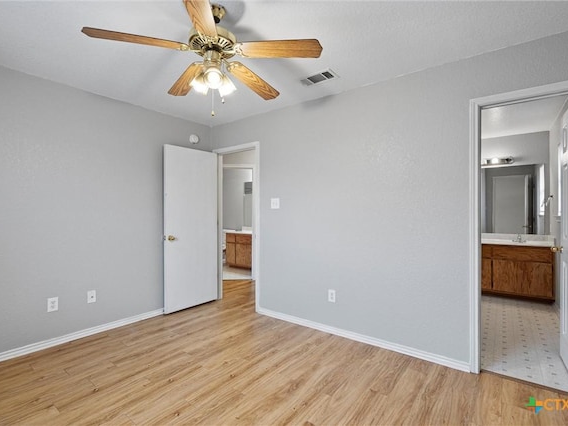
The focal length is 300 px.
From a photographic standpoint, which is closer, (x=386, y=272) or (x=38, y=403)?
(x=38, y=403)

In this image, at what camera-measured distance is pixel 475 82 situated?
90.3 inches

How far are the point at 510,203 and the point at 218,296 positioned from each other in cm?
464

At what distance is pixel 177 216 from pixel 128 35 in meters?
2.40

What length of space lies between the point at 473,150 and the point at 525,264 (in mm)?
2724

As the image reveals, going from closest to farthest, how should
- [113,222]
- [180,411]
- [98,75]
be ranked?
[180,411] < [98,75] < [113,222]

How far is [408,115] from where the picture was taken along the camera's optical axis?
2608 mm

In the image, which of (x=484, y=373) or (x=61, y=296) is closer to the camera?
(x=484, y=373)

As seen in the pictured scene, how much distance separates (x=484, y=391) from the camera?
2049mm

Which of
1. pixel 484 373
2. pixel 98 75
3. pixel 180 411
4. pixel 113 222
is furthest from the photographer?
pixel 113 222

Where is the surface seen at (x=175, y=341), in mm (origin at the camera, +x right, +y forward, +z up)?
(-1035, 2912, -1230)

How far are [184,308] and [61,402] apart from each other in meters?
1.84

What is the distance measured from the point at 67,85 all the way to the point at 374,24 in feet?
9.23

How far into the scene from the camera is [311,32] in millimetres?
2040

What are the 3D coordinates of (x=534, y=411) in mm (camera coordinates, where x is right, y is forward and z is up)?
(1549, 1828, -1227)

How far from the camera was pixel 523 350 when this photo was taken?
2627 mm

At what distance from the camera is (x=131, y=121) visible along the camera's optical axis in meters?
3.42

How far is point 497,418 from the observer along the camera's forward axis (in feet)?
5.83

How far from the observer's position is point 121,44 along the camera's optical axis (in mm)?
2199

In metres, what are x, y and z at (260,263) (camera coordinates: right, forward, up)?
(-0.28, 3.71, -0.62)

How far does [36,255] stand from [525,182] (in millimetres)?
6180

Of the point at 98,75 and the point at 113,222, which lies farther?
the point at 113,222

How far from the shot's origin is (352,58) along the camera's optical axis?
237 centimetres
